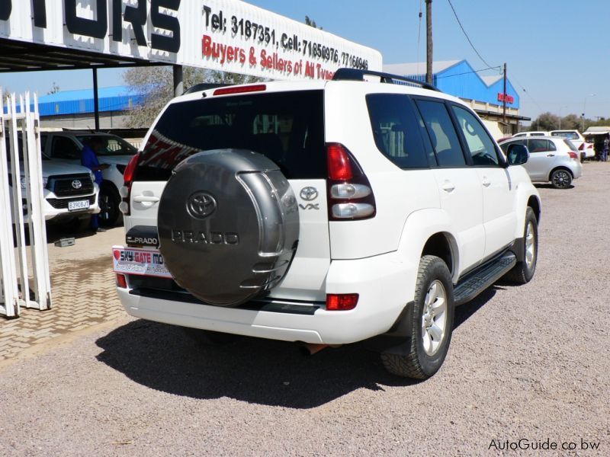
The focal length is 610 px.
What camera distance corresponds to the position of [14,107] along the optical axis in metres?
5.76

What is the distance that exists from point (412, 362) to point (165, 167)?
2039 millimetres

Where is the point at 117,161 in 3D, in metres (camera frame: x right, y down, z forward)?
(-3.82, -1.38, 12.49)

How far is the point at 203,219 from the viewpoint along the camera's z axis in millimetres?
3418

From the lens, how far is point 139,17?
1128 centimetres

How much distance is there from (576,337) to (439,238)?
5.27 feet

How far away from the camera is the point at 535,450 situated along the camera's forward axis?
10.6 feet

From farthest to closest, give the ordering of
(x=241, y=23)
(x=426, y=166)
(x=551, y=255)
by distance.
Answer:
(x=241, y=23)
(x=551, y=255)
(x=426, y=166)

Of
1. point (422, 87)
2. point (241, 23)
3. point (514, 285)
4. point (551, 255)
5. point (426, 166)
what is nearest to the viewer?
point (426, 166)

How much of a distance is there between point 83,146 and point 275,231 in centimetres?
970

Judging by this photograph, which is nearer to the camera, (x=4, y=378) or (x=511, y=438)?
(x=511, y=438)

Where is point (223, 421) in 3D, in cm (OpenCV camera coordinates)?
(-48, 115, 365)

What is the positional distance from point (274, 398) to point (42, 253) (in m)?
3.33

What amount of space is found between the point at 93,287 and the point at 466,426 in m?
5.03

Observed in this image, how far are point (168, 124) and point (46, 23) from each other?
6.63 metres

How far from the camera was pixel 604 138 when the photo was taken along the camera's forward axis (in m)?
41.7

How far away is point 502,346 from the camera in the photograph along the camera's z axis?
4.82 meters

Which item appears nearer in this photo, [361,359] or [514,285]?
[361,359]

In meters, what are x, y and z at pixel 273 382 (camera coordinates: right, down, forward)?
(-0.22, 1.06, 4.22)

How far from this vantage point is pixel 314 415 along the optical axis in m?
3.71

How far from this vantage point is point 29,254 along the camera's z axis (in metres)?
9.20

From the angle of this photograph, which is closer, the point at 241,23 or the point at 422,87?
the point at 422,87

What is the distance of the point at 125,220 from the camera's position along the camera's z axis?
4234 millimetres
